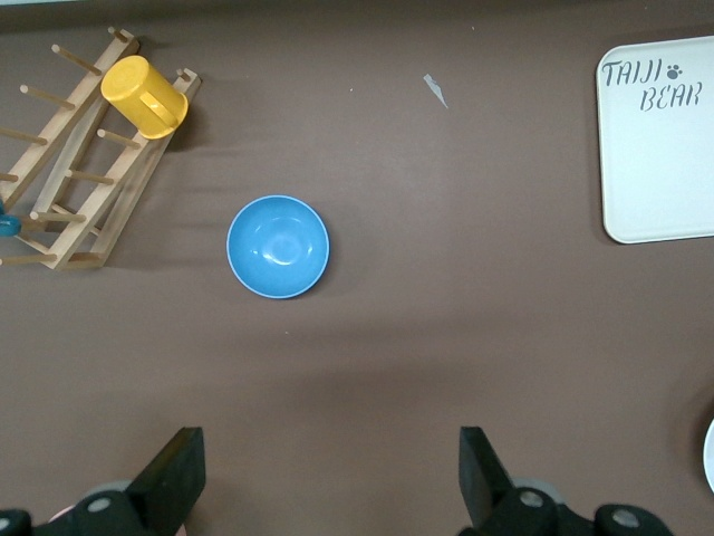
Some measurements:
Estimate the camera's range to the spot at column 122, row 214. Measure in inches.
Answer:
23.7 in.
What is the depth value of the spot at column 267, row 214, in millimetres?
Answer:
588 mm.
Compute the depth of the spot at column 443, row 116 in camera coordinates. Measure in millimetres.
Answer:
592 mm.
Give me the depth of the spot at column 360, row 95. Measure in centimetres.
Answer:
59.2 cm.
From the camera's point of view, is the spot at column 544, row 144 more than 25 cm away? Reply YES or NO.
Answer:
YES.
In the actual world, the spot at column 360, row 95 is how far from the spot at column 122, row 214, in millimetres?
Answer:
372 mm.
